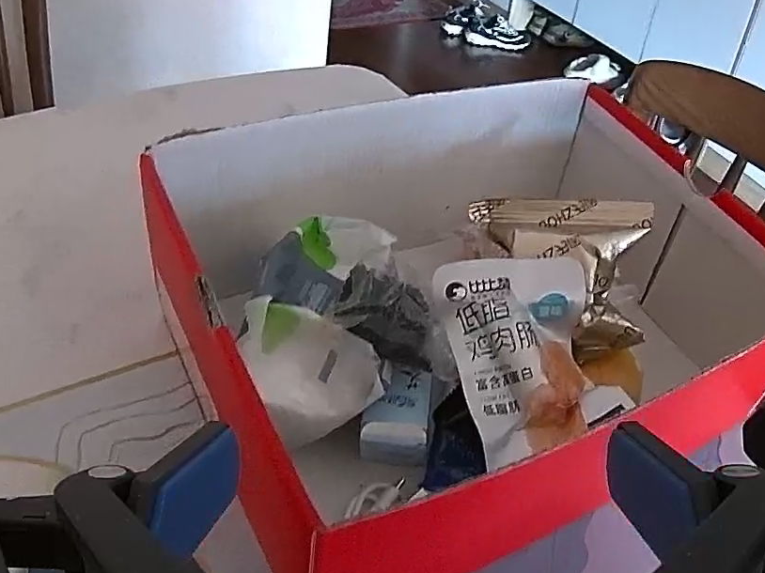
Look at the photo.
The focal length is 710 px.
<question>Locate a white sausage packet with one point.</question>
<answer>x=507, y=363</answer>
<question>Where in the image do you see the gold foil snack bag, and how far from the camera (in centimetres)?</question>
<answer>x=573, y=240, 32.8 cm</answer>
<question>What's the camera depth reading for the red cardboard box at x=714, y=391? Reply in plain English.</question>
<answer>Roughly 28.0 cm from the viewpoint.</answer>
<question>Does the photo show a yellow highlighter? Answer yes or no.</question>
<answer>no</answer>
